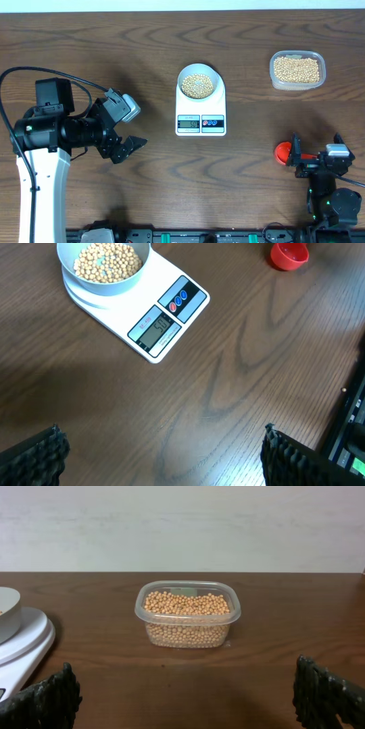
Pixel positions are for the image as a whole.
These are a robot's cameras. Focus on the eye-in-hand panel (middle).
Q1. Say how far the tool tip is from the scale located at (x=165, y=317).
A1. 26.7 centimeters.

